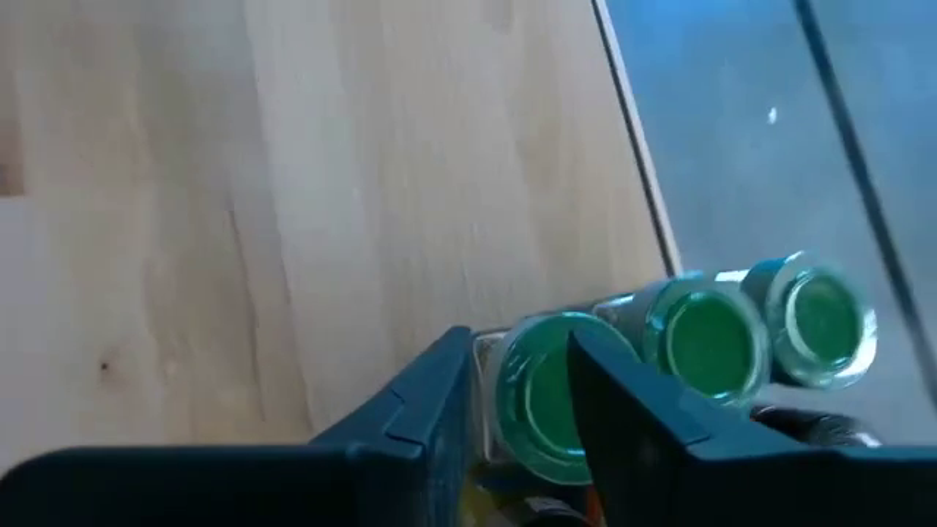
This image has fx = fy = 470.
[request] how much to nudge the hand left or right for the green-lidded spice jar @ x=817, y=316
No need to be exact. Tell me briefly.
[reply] 0.10 meters right, approximately.
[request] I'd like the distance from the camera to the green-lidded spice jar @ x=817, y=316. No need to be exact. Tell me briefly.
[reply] 0.15 meters.
